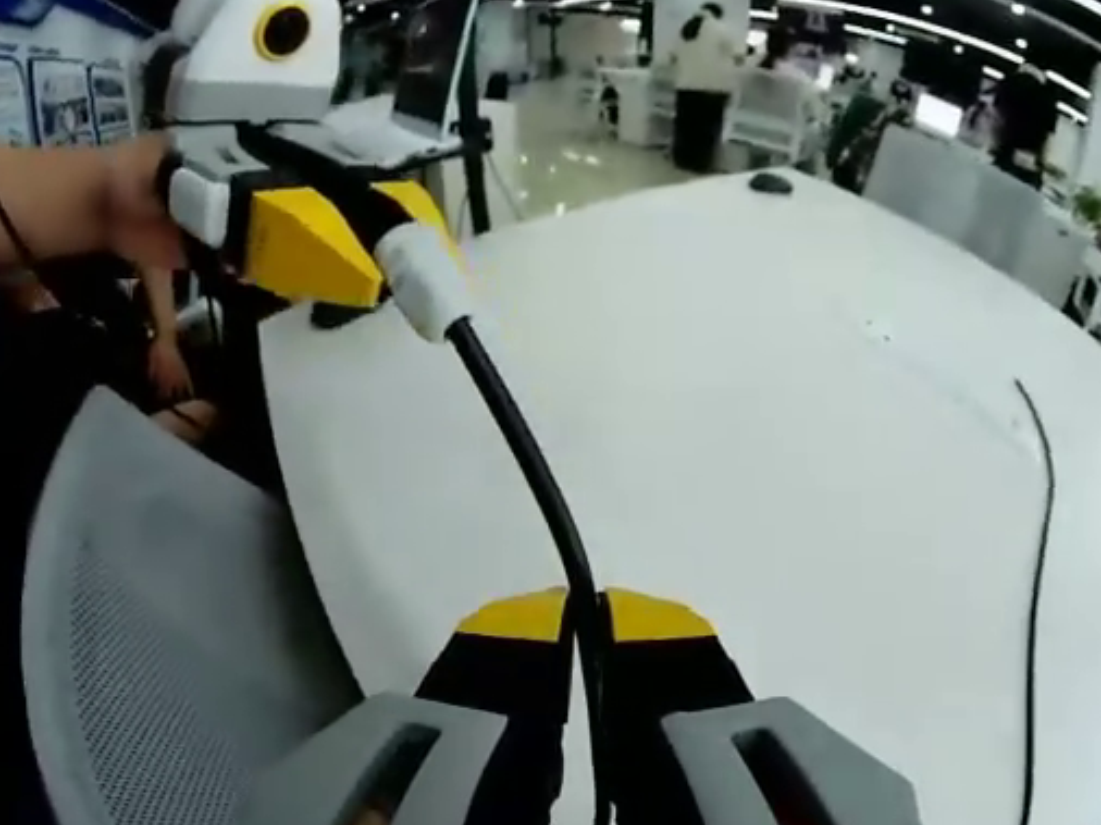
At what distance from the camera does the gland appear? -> About 10.7 centimetres.
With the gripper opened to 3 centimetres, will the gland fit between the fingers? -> Yes.
